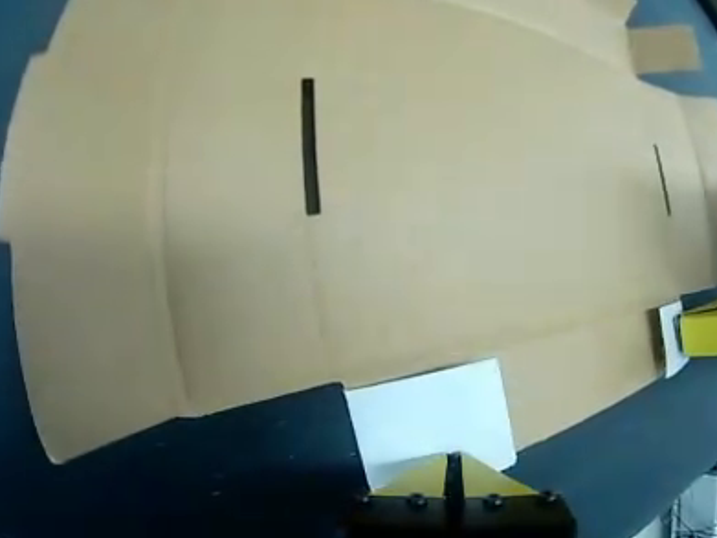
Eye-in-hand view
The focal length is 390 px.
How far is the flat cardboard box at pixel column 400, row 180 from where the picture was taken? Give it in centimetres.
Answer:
Somewhere near 12.2 cm.
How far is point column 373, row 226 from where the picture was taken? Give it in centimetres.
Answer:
Somewhere near 11.6 cm.
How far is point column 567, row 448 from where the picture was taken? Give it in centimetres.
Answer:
Somewhere near 11.6 cm.
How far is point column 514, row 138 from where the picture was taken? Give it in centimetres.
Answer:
Somewhere near 14.1 cm.
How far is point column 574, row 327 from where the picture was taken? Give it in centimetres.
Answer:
Somewhere near 12.9 cm.
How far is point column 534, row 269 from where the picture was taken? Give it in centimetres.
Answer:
Somewhere near 13.0 cm.
